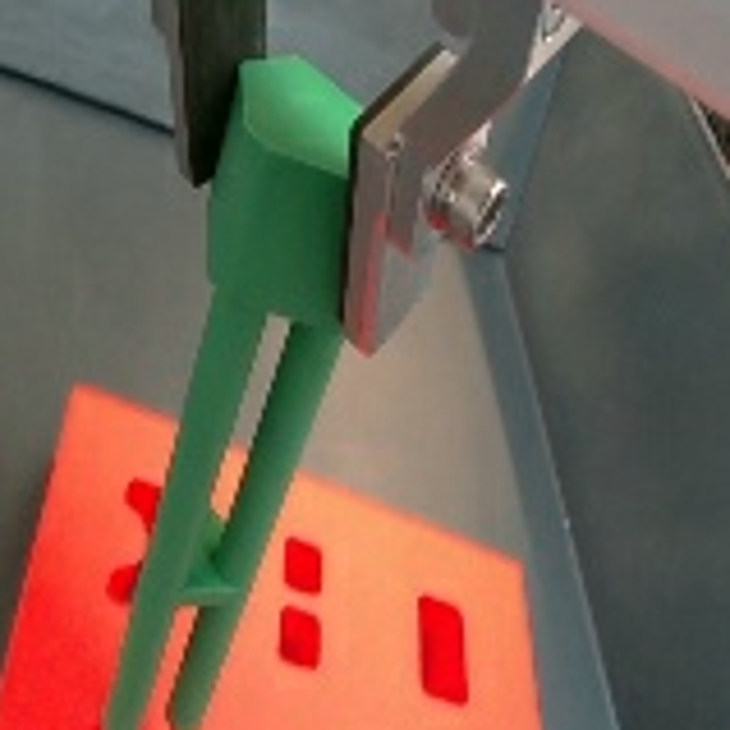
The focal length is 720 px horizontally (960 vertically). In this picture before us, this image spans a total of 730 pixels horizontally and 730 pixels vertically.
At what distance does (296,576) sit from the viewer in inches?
13.10

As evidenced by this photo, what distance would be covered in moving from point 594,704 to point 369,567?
0.177 meters

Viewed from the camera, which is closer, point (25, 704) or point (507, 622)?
point (25, 704)

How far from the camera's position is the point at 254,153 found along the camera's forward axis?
0.124 m

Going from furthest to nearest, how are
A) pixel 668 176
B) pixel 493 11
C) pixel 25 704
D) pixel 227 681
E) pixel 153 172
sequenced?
pixel 668 176, pixel 153 172, pixel 227 681, pixel 25 704, pixel 493 11

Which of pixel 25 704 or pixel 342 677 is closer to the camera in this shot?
pixel 25 704

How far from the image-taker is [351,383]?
447mm

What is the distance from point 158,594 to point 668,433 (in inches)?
14.15

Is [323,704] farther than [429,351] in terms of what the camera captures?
No

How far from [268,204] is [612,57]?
0.486 metres

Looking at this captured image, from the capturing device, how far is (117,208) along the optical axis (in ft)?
1.367

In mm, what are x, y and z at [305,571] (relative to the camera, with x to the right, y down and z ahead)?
(-28, 71, 330)

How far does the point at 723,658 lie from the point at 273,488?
0.322 metres

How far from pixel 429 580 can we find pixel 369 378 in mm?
133

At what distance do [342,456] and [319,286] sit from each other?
286mm

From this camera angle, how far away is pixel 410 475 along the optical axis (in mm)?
437

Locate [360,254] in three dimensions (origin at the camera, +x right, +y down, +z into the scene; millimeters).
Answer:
(-1, -14, 124)

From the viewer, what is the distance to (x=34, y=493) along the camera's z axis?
318 millimetres

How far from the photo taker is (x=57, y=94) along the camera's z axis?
435 millimetres

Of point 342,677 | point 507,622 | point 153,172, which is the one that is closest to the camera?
point 342,677

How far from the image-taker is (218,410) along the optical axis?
150mm

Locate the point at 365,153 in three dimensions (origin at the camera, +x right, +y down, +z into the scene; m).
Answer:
(0.000, -0.025, 0.112)

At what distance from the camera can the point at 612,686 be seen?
43.7 centimetres
